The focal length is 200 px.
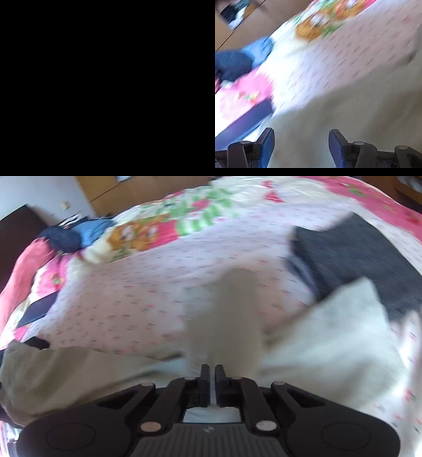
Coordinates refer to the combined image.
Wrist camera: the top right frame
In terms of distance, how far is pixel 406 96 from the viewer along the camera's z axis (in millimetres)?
216

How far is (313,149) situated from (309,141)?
14mm

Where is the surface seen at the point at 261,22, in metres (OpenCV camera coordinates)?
(-0.608, -0.671, 2.054)

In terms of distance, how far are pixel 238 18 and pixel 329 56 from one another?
1997mm

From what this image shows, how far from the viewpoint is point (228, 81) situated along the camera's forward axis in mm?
835

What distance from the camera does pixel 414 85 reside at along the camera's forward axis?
0.219 m

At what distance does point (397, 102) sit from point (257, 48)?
0.784m

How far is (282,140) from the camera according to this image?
0.251m

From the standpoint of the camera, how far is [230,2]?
2231 millimetres

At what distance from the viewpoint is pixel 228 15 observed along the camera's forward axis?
6.972ft

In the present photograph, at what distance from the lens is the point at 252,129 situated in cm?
47.7

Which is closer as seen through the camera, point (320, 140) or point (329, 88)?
point (320, 140)

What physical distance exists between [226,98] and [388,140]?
0.641 m

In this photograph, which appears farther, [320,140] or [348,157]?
[320,140]

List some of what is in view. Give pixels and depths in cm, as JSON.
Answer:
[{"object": "pale grey-green pants", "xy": [394, 93], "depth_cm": 23.1}]

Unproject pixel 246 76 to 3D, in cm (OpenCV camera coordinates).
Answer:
(-27.1, -2.7, 73.1)

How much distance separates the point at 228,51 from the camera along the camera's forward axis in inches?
31.10

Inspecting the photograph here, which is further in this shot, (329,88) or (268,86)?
(268,86)
